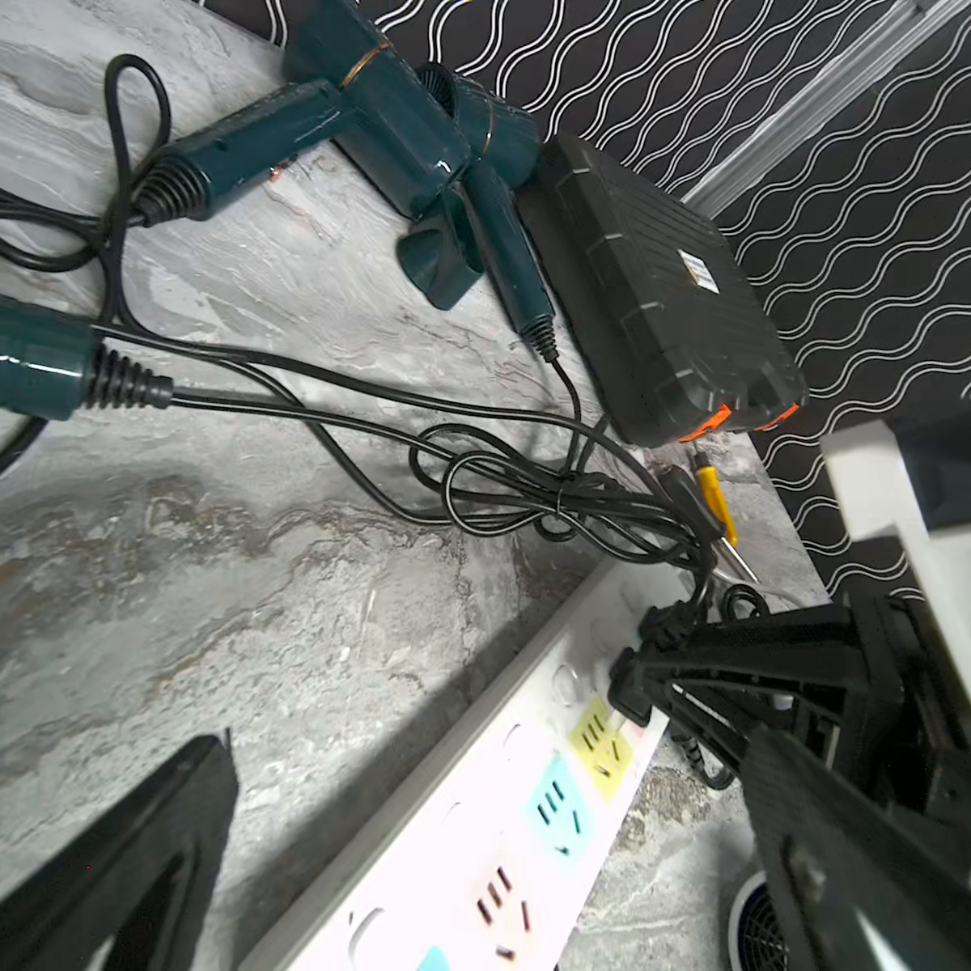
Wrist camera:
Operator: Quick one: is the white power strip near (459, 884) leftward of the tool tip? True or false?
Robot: true
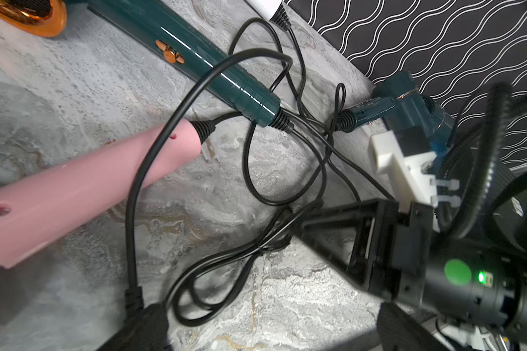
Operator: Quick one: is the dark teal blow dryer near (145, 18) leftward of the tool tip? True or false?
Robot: true
